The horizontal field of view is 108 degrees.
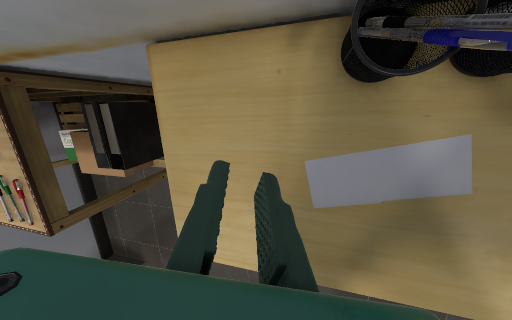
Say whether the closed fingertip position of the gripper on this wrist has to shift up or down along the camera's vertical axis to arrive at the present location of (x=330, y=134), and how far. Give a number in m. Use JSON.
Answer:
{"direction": "up", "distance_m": 0.046}

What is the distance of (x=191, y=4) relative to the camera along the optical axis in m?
0.215

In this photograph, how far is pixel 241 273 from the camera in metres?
1.425

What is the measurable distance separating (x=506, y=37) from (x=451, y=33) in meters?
0.032

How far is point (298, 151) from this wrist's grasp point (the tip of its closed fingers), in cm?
17.2

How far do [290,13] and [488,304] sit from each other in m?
0.513

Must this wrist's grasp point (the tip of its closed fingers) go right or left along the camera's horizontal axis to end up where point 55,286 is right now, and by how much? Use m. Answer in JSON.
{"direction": "left", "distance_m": 0.025}

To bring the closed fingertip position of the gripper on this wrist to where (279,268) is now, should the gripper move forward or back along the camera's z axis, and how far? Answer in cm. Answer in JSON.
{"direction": "back", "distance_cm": 7.8}

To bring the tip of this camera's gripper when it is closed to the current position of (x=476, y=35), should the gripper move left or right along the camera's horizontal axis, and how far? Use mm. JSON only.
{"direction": "right", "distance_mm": 159}

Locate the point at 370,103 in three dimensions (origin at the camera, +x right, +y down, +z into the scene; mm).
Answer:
(155, -77, 253)

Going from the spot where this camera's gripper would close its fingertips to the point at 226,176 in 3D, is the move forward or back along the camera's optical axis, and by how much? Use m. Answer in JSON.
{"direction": "back", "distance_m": 0.037}

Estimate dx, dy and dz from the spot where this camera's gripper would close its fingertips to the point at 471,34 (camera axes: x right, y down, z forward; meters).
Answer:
(0.159, -0.094, -0.017)

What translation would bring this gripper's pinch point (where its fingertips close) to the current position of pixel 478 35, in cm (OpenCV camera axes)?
(16.0, -9.2, -2.1)

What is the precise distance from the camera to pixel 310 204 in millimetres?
317

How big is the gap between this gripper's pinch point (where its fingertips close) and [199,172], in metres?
0.238

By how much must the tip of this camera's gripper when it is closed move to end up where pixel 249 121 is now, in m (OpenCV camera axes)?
(0.000, -0.071, 0.161)

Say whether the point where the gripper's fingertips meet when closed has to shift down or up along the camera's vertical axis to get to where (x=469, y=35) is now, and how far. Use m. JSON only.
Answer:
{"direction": "up", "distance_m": 0.094}

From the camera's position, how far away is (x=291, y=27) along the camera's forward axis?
254 millimetres

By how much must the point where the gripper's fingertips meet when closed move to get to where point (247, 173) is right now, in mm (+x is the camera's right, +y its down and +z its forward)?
(-5, 16, 188)
